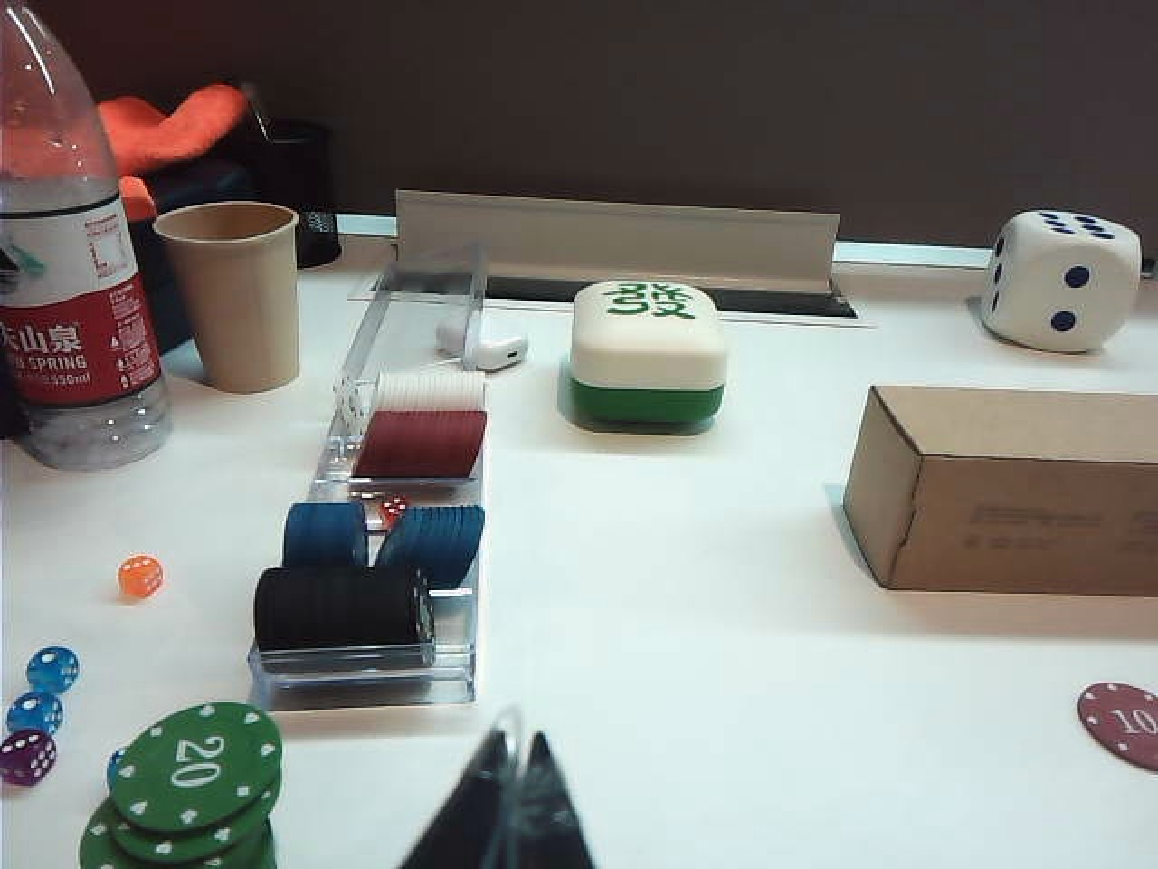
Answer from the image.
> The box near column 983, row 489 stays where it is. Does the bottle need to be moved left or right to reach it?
right
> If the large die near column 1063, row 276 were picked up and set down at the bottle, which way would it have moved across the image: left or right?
left
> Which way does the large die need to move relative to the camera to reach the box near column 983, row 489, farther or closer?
closer
